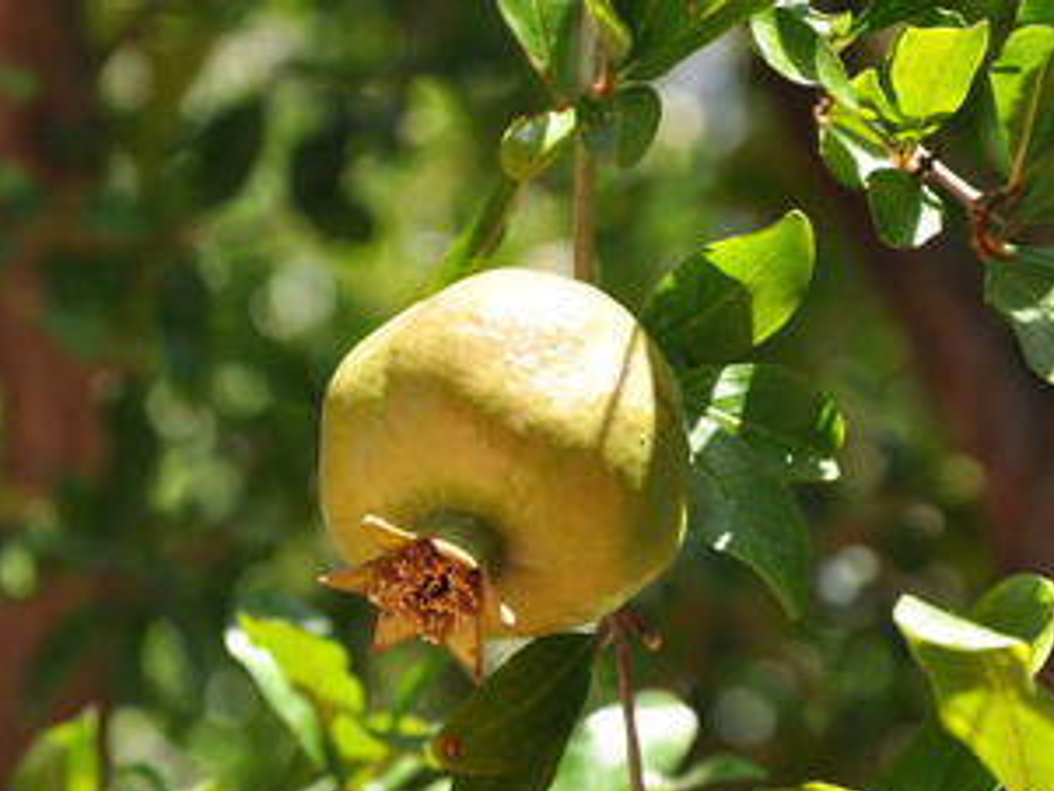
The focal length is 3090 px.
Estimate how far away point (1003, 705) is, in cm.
57.8
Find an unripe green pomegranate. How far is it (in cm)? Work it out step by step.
Pixel: (502, 463)
Endpoints: (376, 649), (625, 313)
Apparent span = √((625 - 376)² + (649 - 313)²) = 418 px
True span ≈ 7.6 cm
Depth = focal length × true span / apparent span = 3090 × 7.6 / 418 = 56.2 cm
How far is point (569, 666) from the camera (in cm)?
61.5
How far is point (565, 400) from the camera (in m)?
0.557
